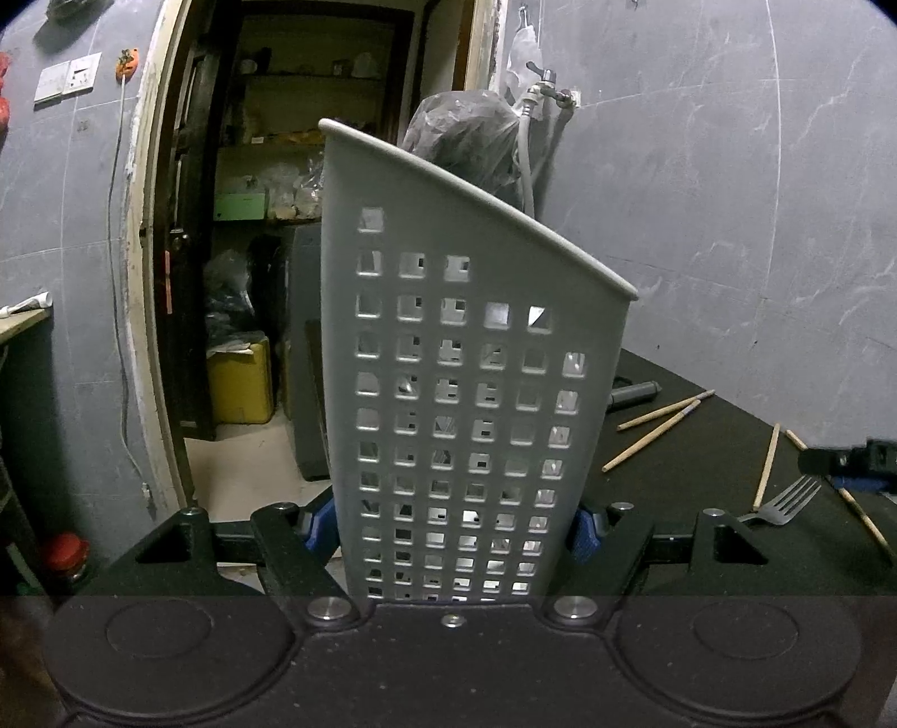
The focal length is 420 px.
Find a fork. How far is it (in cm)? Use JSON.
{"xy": [777, 512], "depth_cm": 23.9}
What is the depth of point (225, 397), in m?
1.60
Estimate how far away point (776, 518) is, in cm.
23.3
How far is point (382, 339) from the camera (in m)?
0.09
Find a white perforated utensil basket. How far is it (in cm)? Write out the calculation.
Location: (471, 335)
Endpoints: (323, 360), (617, 359)
Span in pixels = √((617 − 323)² + (360 − 359)²) = 294 px
Actual span ≈ 6.6 cm
Distance = focal length × actual span ÷ span in pixels = 420 × 6.6 ÷ 294 = 9.4 cm
